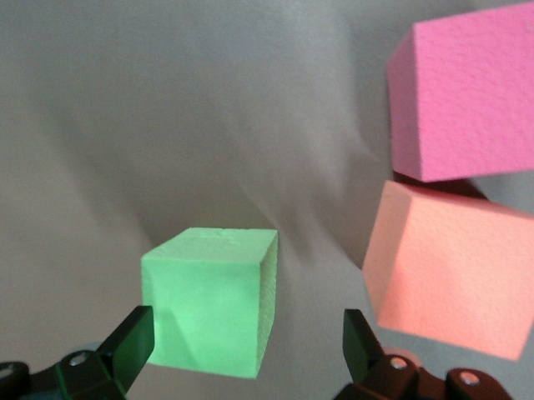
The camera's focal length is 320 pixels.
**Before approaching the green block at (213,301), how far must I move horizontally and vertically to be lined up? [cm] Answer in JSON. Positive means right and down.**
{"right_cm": -1.6, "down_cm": -1.8}

